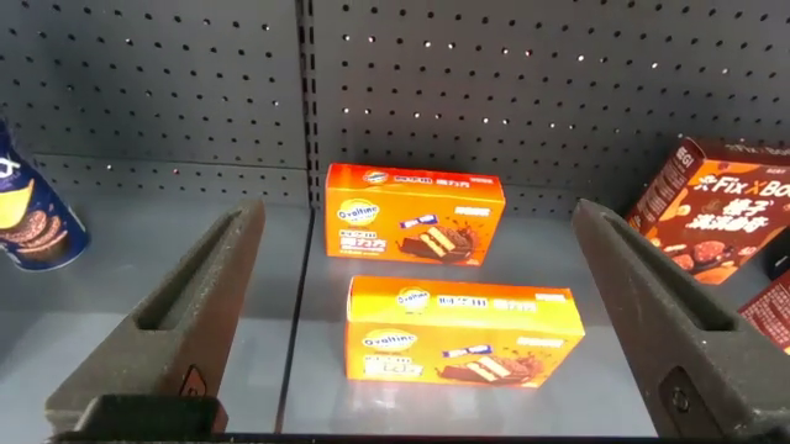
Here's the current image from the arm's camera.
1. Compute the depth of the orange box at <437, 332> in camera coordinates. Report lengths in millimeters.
303 millimeters
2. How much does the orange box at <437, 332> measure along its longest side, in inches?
6.8 inches
